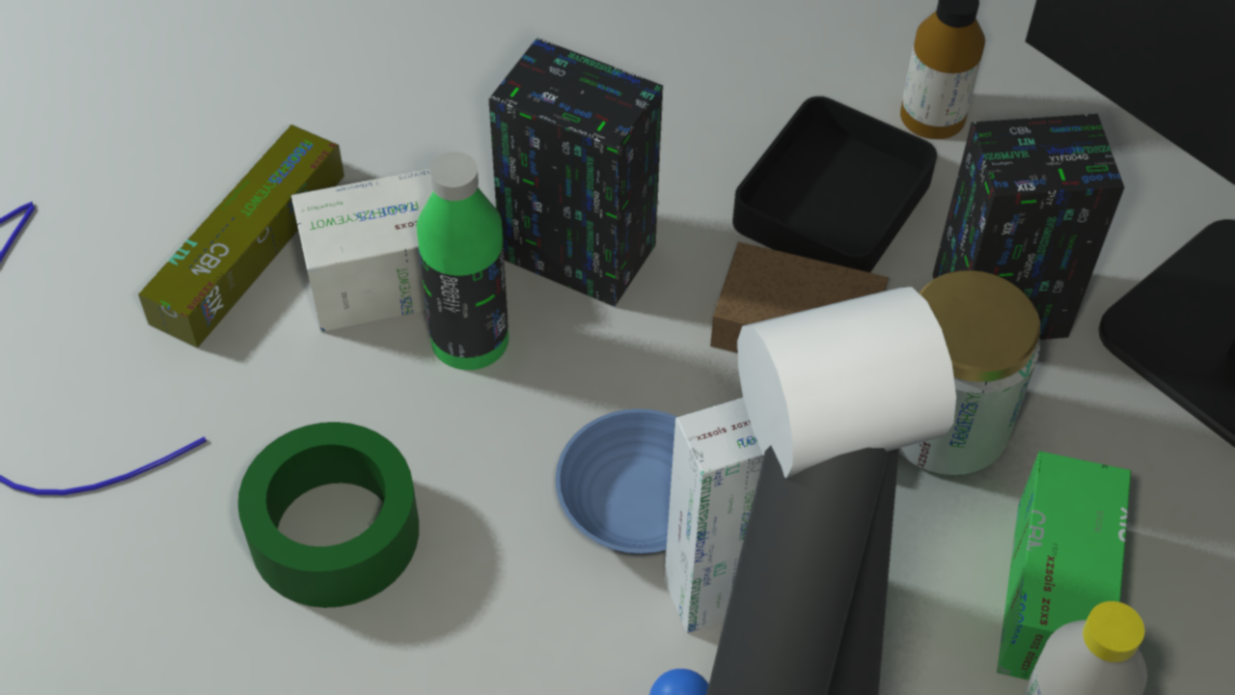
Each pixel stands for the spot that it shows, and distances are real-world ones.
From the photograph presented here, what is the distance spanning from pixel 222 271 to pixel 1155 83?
2.159 ft

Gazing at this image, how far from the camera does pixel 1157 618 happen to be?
1.11 metres

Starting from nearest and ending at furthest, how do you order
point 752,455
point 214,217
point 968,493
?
1. point 752,455
2. point 968,493
3. point 214,217

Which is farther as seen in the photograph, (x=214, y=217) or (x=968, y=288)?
(x=214, y=217)

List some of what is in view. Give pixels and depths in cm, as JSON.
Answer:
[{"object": "jar", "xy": [982, 367], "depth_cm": 107.6}]

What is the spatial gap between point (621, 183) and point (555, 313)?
13.7 cm

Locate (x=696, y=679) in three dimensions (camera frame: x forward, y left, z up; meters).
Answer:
(1.043, -0.047, -0.200)

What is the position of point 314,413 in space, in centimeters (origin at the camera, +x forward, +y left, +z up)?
(119.7, 21.0, -4.6)

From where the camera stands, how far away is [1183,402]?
1.20 metres

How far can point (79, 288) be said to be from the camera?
1.26 meters

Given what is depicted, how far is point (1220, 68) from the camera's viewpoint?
1.12m

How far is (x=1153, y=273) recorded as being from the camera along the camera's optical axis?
126.7cm

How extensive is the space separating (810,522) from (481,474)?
1.662 feet

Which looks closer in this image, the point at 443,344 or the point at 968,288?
the point at 968,288

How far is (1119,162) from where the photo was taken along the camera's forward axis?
4.412 ft

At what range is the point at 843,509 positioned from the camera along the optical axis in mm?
692

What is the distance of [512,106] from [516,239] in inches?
5.42

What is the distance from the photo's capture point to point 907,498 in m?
1.16
